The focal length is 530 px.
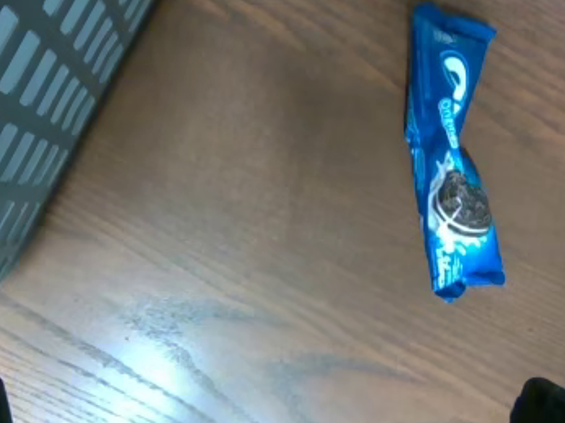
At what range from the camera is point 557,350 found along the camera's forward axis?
0.379 m

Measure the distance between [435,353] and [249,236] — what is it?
0.153 meters

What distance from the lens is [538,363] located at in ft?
1.236

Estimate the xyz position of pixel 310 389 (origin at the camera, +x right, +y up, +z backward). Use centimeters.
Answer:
(1.8, -12.2, -36.2)

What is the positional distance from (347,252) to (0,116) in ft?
0.769

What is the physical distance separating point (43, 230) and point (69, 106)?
0.330 ft

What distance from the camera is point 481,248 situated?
0.351 metres

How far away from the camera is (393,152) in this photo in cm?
37.8

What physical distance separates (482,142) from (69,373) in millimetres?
330

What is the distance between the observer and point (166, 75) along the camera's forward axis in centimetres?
36.7

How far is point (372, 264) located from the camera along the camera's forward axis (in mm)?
371

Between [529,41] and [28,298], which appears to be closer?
[28,298]

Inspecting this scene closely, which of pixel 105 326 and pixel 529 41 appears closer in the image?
pixel 105 326

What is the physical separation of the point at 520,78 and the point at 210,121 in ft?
0.736

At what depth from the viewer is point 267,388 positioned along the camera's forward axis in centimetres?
35.9

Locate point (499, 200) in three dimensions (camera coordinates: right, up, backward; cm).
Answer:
(15.3, 0.7, -38.2)

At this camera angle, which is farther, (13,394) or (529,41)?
(529,41)

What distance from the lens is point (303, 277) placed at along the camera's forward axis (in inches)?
14.43

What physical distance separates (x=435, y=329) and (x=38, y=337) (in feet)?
0.896

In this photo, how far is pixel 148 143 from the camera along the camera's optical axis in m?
0.363

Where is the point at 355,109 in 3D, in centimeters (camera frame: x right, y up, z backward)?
(5.1, 7.2, -37.7)
